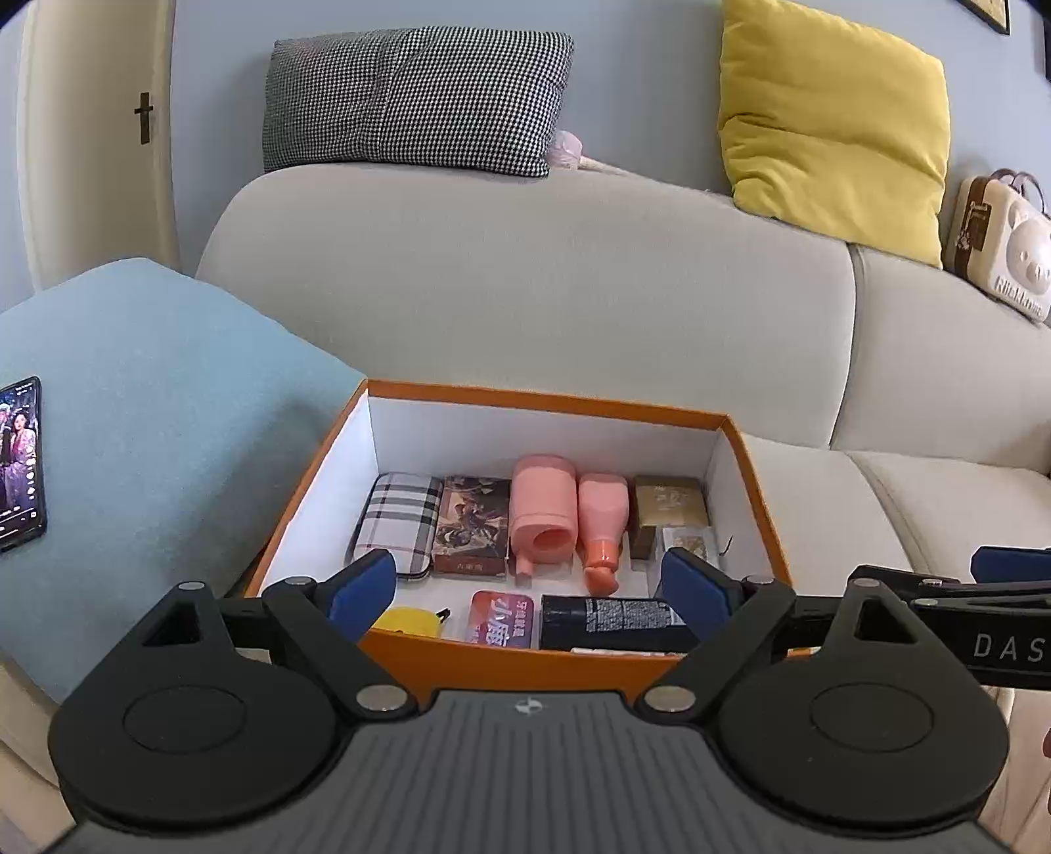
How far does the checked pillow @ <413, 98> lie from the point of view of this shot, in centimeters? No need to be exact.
Seen from the camera, the checked pillow @ <413, 98> lies at a depth of 53 cm.
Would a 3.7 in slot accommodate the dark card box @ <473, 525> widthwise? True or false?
true
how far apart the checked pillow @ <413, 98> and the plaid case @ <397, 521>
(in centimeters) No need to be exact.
Measured point to point, the checked pillow @ <413, 98> and the plaid case @ <397, 521> are 55 cm apart.
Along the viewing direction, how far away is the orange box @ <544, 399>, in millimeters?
Along the camera's viewing axis, the orange box @ <544, 399> is 381 mm out.
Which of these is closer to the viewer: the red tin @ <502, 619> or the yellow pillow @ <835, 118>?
Between the red tin @ <502, 619> and the yellow pillow @ <835, 118>, the one that comes first in depth is the red tin.
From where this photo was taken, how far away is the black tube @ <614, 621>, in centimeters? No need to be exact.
The distance from the camera to the black tube @ <614, 621> is 30 cm.
